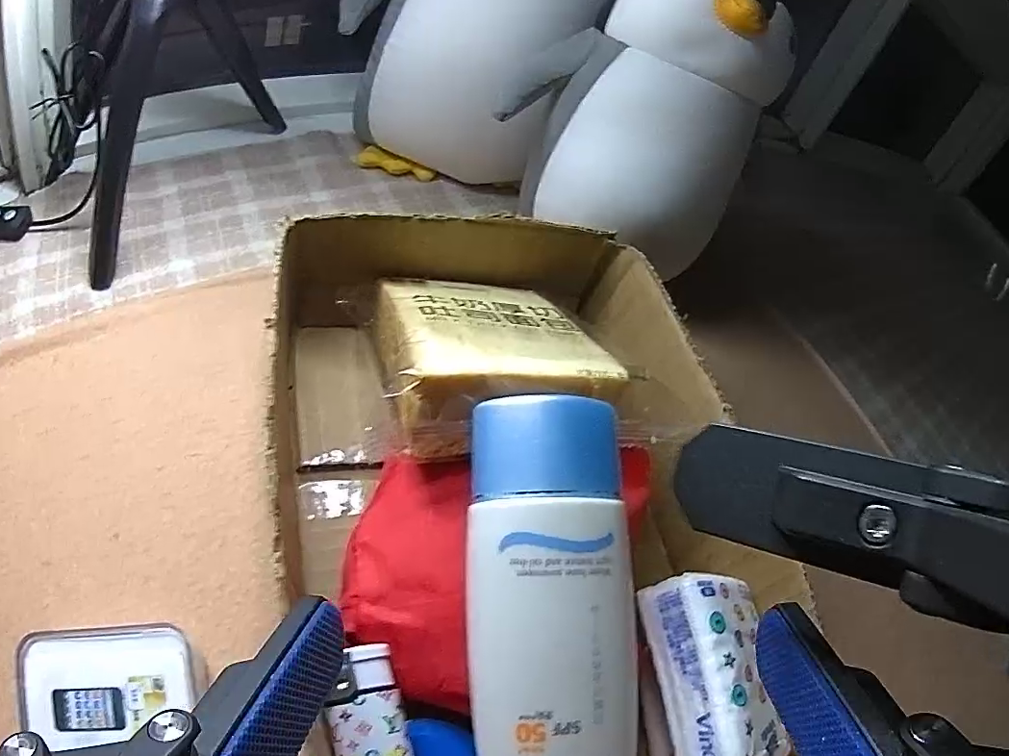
<question>If this photo were mirrored left to right, would the part of the cardboard box near (331, 427) end up on the left half?
A. no B. yes</question>
<answer>A. no</answer>
<question>Drag the cardboard box near (331, 427) horizontally toward the nearest side edge of the frame. Which of its sides is at the back, left or right?
A. right B. left</question>
<answer>A. right</answer>
